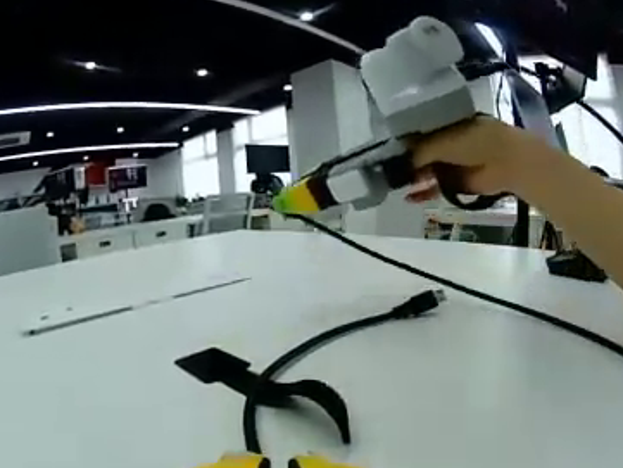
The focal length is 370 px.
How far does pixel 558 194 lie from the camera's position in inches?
8.43

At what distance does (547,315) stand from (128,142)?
651.8cm

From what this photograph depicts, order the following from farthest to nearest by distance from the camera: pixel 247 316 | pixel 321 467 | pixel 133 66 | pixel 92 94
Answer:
1. pixel 92 94
2. pixel 133 66
3. pixel 247 316
4. pixel 321 467

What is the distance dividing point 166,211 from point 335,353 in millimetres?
3760

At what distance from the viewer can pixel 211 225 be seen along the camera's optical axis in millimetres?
2676

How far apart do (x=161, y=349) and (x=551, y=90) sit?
1873 mm

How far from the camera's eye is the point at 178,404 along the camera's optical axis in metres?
0.169

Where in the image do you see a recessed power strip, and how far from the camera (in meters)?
[133,304], 0.363 meters

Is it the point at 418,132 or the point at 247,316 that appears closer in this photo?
the point at 418,132

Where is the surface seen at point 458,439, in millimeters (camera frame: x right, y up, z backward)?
(67, -87, -132)

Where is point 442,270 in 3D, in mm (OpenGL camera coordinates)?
(174, -44, -458)

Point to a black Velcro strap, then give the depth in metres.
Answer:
[301,392], 0.164 metres

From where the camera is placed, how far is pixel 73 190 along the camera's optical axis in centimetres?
433.3

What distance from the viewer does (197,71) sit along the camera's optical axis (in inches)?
175.87

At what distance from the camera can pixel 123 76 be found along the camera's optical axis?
160.21 inches

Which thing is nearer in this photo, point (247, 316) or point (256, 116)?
point (247, 316)

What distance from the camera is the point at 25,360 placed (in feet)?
0.696

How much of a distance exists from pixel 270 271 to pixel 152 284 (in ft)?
0.546

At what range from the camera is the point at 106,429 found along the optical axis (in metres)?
0.142
